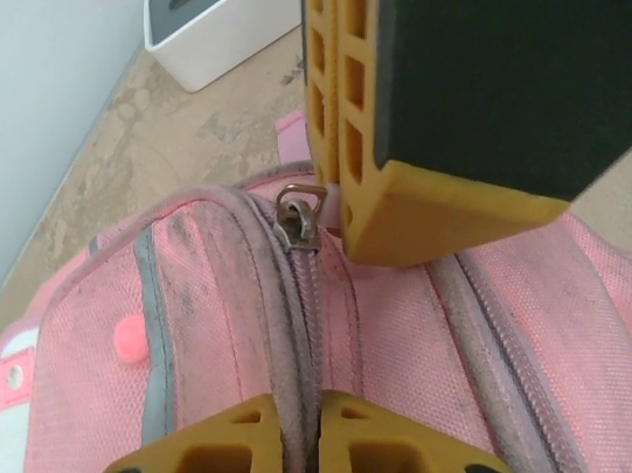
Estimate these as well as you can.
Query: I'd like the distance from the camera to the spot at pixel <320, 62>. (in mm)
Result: 96 millimeters
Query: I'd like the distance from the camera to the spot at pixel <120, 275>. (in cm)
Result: 14.2 centimeters
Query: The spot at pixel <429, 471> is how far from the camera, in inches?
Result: 2.5 inches
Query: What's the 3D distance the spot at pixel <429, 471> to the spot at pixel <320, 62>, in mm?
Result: 78 millimeters
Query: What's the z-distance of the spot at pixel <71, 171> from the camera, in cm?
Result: 50.8 centimeters
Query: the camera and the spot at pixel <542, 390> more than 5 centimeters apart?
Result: yep
